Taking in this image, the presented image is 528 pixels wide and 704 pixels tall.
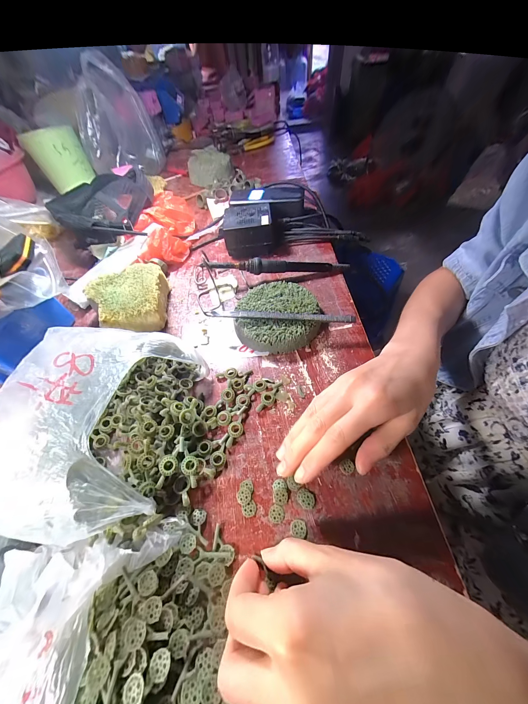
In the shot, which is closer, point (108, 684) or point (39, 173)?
point (108, 684)

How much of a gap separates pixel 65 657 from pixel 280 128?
113.6cm

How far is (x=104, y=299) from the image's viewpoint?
30.0 cm

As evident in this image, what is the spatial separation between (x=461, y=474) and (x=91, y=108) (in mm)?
1015

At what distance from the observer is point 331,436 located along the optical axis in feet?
0.559

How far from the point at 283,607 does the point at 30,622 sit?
13.2 cm

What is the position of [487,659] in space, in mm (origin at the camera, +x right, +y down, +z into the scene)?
(89, 123, 96)

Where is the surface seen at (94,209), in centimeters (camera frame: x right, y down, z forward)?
(-28.1, -23.5, 39.4)

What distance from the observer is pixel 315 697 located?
9.2cm

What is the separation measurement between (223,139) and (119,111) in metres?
0.270

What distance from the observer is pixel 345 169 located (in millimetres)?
2135

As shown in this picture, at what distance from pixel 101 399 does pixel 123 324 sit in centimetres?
12.9

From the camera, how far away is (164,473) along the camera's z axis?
0.189 m

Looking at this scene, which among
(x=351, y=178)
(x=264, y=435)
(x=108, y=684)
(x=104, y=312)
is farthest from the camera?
(x=351, y=178)

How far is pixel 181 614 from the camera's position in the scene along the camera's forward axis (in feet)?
0.510

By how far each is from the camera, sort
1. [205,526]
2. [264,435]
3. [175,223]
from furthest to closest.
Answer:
[175,223], [264,435], [205,526]

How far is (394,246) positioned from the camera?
160.9 cm

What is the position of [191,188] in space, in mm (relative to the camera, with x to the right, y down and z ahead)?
(-178, -402, 586)

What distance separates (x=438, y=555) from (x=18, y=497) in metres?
0.288

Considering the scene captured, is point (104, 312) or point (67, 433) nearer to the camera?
point (67, 433)

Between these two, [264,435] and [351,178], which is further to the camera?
[351,178]

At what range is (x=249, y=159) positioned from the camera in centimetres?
66.8

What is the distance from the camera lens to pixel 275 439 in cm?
22.2
